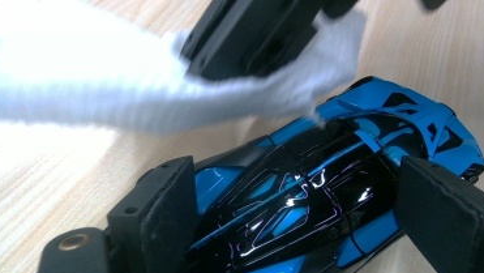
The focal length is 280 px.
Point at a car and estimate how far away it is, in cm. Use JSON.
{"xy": [296, 192], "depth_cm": 9.1}
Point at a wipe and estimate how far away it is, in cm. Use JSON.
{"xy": [86, 71], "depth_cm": 7.4}
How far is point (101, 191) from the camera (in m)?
0.13
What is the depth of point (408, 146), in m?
0.10
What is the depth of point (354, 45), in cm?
11.0
